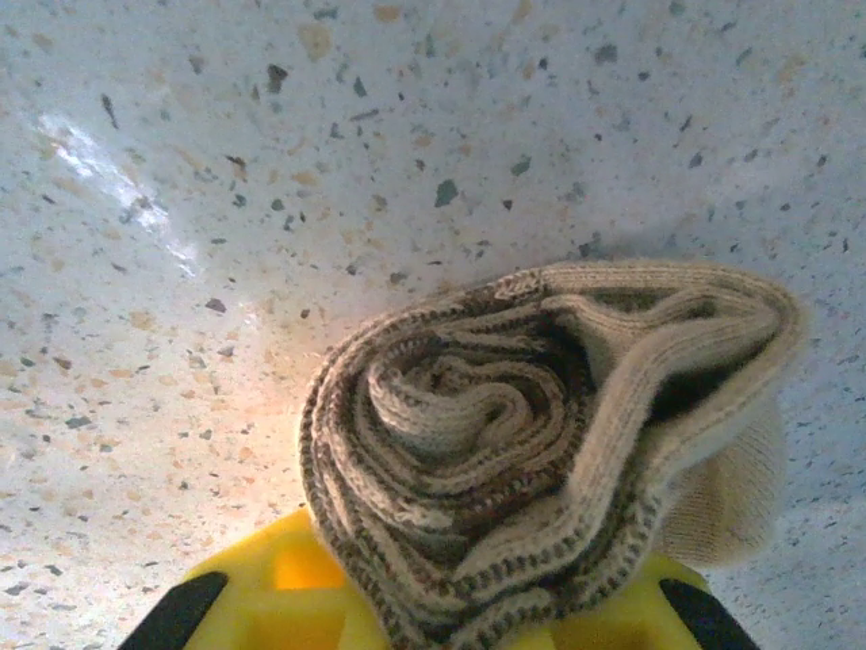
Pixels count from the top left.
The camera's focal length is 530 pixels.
the argyle sock at (514, 434) left or right of hand = right
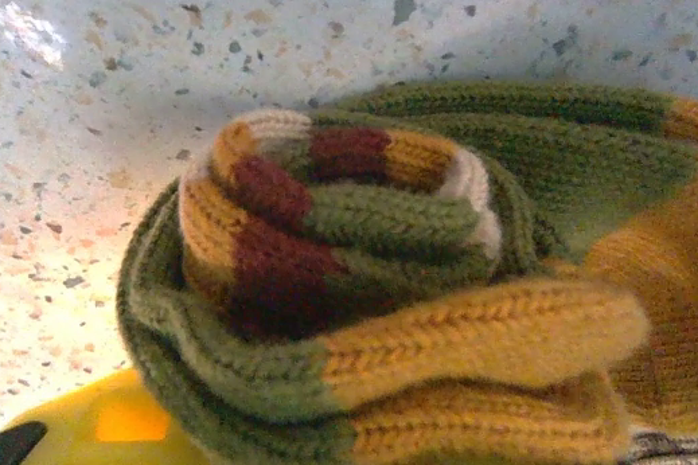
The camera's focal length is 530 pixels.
the olive green sock at (397, 257) left or right of hand = right
